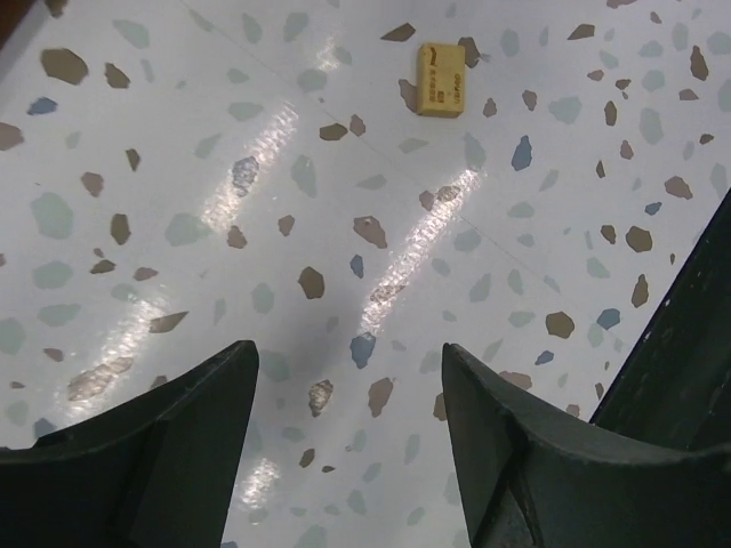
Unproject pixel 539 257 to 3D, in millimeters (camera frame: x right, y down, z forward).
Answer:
(92, -11, 246)

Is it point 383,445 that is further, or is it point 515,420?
point 383,445

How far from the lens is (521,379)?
247mm

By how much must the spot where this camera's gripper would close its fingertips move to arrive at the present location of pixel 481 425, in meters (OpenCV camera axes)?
(0.032, 0.009, -0.049)

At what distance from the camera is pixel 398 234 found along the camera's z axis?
0.23 m

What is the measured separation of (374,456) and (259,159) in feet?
0.53

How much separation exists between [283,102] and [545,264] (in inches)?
6.38

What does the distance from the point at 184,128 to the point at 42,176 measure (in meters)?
0.06

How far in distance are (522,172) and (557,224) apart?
0.04 metres

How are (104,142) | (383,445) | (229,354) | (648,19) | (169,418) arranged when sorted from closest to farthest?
(169,418) < (229,354) < (104,142) < (383,445) < (648,19)

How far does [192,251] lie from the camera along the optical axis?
8.20 inches

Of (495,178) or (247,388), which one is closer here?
(247,388)

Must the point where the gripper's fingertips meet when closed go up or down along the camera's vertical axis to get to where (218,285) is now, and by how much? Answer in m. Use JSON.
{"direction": "up", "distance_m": 0.020}

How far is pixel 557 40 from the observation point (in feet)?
0.80

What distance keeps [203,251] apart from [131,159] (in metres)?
0.05

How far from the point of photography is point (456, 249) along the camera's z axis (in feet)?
0.77

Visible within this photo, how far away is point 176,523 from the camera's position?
0.09 m

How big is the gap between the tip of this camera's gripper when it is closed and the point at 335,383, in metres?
0.08

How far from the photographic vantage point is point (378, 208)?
0.23m

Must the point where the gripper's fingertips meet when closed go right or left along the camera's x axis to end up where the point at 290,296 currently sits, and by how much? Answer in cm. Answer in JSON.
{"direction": "left", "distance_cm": 3.2}

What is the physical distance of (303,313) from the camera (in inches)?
8.67

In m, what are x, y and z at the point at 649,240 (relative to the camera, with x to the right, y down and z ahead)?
(0.163, -0.022, 0.260)

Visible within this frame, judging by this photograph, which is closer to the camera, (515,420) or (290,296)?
(515,420)

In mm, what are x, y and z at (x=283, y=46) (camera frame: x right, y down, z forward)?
(-43, -111, 213)

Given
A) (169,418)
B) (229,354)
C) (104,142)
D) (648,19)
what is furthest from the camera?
(648,19)

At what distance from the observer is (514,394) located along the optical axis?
0.10 metres

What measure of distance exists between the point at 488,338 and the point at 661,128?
0.16m
